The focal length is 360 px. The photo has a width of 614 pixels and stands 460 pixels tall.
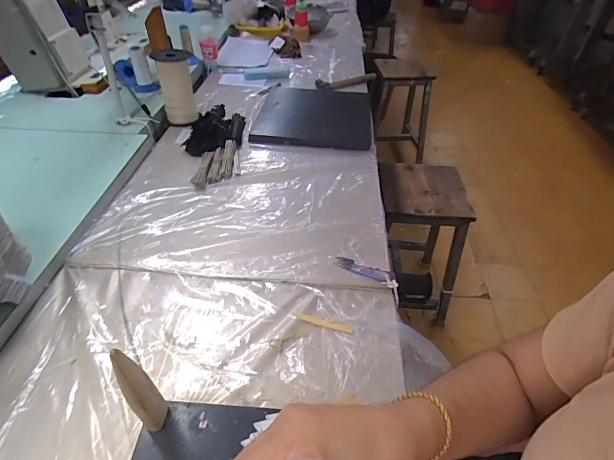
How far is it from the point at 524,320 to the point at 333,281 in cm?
116.2

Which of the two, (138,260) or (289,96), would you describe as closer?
(138,260)

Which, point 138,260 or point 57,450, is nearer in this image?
point 57,450

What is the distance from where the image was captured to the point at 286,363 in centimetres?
47.5

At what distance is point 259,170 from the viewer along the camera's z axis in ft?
2.633

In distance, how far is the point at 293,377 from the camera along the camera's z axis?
1.510ft

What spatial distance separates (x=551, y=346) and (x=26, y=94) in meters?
1.232

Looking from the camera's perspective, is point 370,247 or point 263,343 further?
point 370,247

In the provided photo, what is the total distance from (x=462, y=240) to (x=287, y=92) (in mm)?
690

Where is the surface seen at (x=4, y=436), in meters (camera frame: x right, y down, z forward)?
(-0.335, 0.229, 0.401)

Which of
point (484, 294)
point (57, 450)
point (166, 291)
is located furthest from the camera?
point (484, 294)

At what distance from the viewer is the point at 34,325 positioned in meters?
0.495

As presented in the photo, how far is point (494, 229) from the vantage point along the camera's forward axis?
1.752m

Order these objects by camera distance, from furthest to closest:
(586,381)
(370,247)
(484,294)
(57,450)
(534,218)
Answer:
(534,218), (484,294), (370,247), (57,450), (586,381)

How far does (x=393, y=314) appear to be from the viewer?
536 mm

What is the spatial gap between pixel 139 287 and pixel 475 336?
1.216 meters

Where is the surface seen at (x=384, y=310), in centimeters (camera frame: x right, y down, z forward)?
(11.5, 12.1, 54.2)

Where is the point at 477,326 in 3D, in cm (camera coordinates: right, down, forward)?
(64.0, 36.3, 135.7)

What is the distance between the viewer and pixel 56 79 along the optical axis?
37.16 inches

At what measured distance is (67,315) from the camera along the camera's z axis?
1.662 feet

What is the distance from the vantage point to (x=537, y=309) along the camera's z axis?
141.9 cm

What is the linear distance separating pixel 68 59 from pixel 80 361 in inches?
33.36

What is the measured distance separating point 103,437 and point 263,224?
388mm
